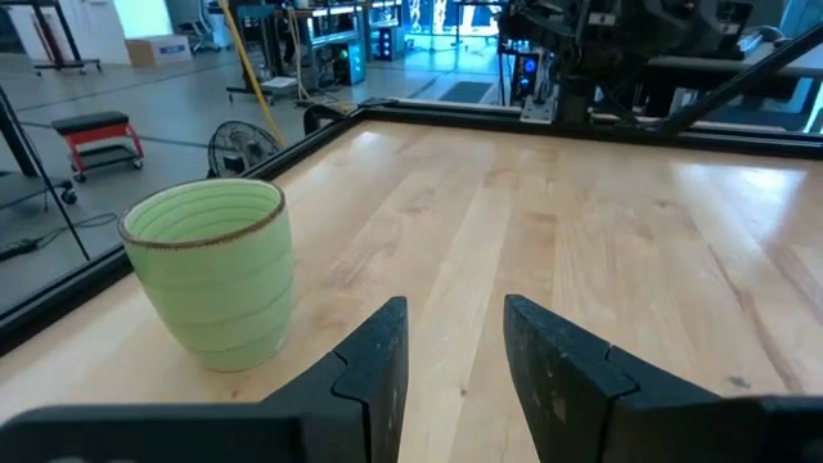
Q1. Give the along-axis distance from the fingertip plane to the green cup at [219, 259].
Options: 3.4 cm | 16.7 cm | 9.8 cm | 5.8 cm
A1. 9.8 cm

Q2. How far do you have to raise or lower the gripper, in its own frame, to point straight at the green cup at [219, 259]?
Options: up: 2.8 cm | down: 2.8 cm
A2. down: 2.8 cm

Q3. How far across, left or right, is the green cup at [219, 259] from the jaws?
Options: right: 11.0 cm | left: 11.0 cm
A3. left: 11.0 cm

